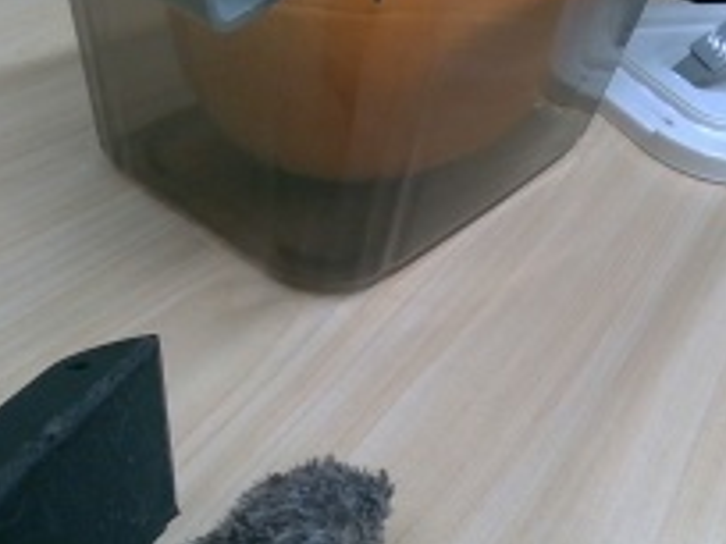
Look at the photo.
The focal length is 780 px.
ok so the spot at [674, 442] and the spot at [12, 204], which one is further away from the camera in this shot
the spot at [12, 204]
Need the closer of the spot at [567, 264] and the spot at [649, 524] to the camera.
the spot at [649, 524]
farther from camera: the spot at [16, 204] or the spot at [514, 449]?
the spot at [16, 204]
